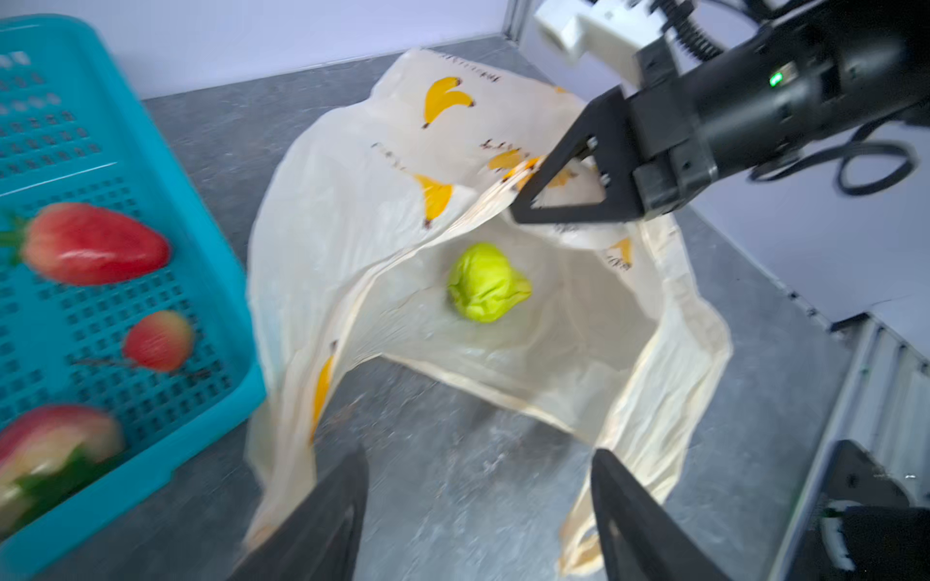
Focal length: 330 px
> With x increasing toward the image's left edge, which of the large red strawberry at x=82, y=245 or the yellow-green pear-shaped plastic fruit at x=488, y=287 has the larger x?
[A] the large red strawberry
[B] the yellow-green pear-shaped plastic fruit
[A]
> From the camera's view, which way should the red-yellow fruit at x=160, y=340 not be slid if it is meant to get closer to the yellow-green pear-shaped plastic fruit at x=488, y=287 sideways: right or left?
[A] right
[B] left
[B]
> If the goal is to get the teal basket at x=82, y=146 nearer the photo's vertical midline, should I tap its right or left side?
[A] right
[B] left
[B]
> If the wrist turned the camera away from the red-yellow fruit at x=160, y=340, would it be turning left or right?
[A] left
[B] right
[B]
